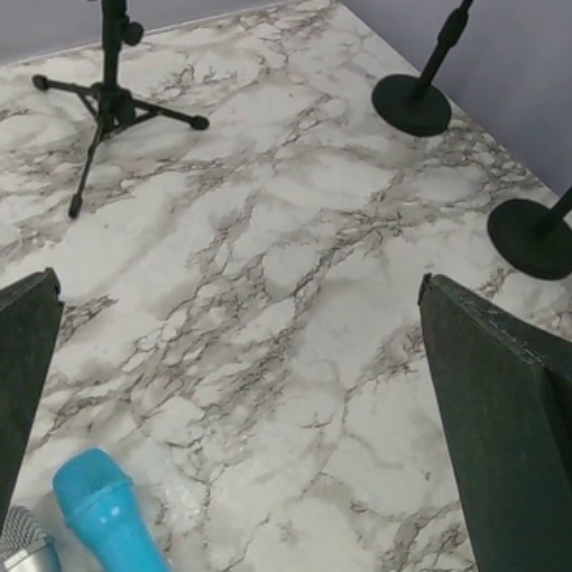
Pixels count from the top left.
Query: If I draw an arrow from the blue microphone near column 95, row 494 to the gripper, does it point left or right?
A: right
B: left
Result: A
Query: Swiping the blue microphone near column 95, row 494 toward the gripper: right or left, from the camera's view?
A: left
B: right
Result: B
